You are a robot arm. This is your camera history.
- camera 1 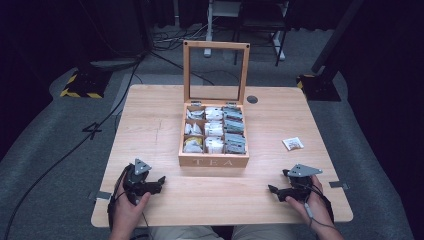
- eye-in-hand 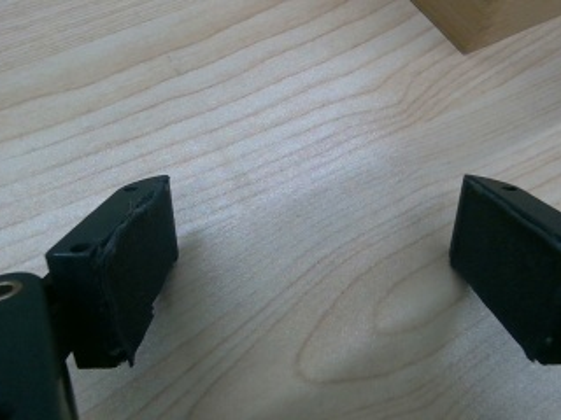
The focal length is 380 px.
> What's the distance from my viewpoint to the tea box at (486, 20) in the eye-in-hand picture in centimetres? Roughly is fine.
12
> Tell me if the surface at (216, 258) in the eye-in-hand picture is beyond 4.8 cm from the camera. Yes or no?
yes
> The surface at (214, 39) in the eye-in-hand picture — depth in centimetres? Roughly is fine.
14
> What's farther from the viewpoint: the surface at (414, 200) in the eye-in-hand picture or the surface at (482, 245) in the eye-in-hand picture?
surface at (414, 200) in the eye-in-hand picture
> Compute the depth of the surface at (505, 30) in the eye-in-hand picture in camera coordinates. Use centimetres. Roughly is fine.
13
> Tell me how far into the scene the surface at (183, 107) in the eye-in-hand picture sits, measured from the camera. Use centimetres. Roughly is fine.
12
